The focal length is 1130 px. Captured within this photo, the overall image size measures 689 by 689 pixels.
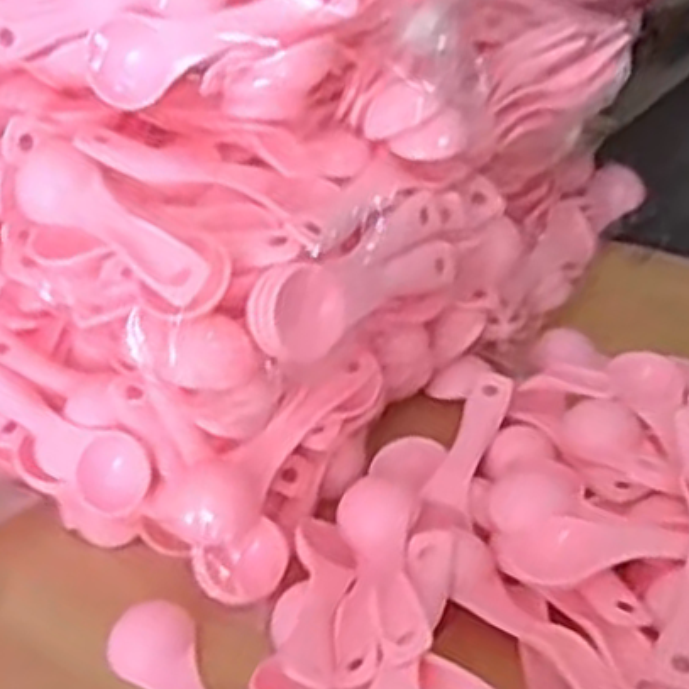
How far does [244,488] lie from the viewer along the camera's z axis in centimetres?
47.9

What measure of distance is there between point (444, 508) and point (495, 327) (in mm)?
124

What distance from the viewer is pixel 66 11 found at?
491 millimetres

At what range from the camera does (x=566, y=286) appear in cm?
62.9

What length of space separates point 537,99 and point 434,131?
12.0cm

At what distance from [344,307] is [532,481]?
0.355 ft

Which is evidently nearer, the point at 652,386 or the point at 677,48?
the point at 652,386

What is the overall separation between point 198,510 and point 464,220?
17.5cm

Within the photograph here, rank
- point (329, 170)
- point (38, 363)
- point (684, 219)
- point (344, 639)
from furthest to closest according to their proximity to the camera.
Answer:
point (684, 219) > point (38, 363) > point (329, 170) > point (344, 639)

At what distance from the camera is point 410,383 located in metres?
0.529

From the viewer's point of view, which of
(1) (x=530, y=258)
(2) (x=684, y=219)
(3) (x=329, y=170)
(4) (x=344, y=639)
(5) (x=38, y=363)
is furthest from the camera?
(2) (x=684, y=219)

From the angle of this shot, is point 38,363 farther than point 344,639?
Yes

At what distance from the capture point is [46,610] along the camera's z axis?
500 millimetres

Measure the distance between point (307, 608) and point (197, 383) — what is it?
99mm

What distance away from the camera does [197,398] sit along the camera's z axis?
42.8 centimetres

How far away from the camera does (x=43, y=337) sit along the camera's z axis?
1.787 feet

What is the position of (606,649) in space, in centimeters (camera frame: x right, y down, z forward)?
(9.7, 11.2, 40.6)

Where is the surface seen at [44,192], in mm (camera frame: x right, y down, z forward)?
(-120, -61, 460)

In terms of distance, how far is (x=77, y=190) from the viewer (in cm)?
45.5

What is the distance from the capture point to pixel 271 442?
48.8 cm

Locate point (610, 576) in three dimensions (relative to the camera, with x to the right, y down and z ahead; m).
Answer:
(0.104, 0.090, 0.431)

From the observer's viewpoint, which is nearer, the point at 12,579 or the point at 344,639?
the point at 344,639

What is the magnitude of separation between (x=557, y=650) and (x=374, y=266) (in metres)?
0.166
